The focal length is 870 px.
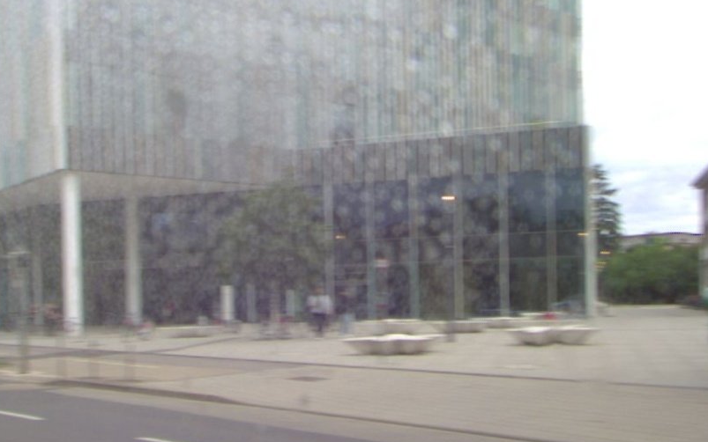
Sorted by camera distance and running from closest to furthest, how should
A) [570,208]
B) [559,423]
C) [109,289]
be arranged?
[559,423] < [570,208] < [109,289]

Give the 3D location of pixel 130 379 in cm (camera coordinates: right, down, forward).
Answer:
(-491, 332, 1844)

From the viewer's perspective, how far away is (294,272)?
1231 inches

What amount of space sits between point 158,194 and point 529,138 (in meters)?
22.1

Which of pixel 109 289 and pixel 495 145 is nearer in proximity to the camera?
pixel 495 145

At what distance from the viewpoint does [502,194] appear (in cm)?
4936

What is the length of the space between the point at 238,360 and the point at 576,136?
30661mm

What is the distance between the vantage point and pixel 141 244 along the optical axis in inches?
2141

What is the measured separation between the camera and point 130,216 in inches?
2101

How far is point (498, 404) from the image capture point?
13453mm

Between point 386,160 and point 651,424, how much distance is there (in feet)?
133

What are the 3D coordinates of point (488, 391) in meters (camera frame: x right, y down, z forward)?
(2.26, 2.81, 14.82)

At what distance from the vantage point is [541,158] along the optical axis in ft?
161

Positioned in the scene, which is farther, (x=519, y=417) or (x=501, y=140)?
(x=501, y=140)

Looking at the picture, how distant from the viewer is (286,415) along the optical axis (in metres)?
13.2

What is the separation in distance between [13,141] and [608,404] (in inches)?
1666

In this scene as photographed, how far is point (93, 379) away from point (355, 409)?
807 centimetres

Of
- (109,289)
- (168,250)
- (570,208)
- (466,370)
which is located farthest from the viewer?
(109,289)

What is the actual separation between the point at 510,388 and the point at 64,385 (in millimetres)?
10135

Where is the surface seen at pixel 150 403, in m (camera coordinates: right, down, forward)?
(-3.63, 3.12, 14.92)

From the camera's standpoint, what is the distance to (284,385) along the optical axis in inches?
657

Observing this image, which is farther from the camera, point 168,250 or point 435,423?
point 168,250

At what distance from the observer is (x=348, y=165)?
51.4 metres
